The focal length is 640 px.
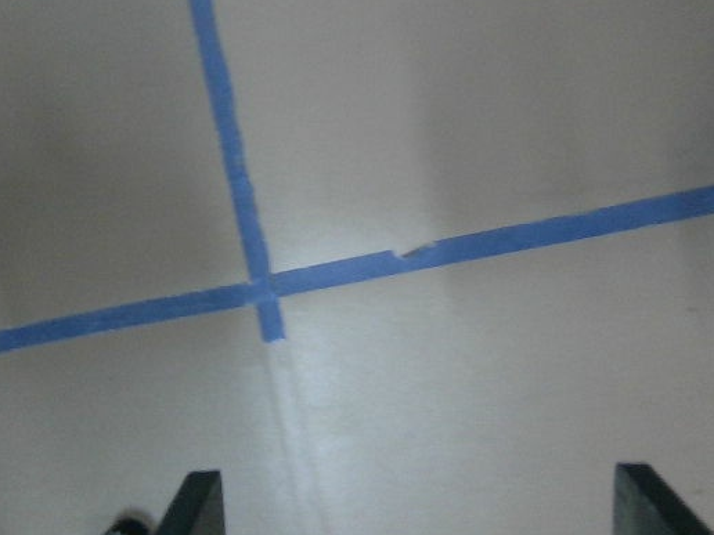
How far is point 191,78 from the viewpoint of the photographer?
25.1 cm

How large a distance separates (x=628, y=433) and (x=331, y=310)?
0.124m

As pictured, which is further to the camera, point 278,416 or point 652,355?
point 278,416

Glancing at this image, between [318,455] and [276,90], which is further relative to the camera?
[318,455]

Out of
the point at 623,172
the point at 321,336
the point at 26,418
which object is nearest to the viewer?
the point at 623,172

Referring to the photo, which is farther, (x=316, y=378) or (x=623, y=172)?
(x=316, y=378)

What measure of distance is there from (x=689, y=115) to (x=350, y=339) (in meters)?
0.150

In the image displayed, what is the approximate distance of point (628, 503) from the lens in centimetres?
13.7

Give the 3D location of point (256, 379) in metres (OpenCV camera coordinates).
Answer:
(-0.042, 0.047, 0.269)

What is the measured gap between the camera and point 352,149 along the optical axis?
0.245 meters

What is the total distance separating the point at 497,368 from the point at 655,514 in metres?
0.127

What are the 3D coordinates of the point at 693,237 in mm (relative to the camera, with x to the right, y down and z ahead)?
(121, -11, 230)

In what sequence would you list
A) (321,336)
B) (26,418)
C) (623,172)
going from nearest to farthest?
(623,172), (321,336), (26,418)

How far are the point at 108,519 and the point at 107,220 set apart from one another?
13.6 cm

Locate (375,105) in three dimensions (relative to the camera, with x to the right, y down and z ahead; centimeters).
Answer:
(0.7, -6.1, 24.1)

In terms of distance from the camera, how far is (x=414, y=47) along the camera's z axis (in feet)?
0.769

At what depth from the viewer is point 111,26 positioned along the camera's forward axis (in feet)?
0.830

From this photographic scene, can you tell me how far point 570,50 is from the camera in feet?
0.740

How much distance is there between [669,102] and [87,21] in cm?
22.2

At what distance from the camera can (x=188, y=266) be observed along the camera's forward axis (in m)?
0.266

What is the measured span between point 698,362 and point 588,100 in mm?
105

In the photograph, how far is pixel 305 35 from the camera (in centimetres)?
24.1

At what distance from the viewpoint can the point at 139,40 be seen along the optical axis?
252 millimetres
